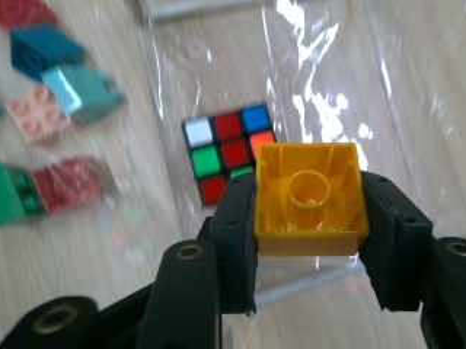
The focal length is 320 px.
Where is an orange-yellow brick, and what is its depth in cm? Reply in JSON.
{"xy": [307, 197], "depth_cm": 9.9}
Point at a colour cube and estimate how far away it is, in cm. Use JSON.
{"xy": [230, 150], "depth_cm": 19.8}
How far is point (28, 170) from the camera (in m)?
0.22
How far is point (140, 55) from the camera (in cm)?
25.2
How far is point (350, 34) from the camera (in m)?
0.28
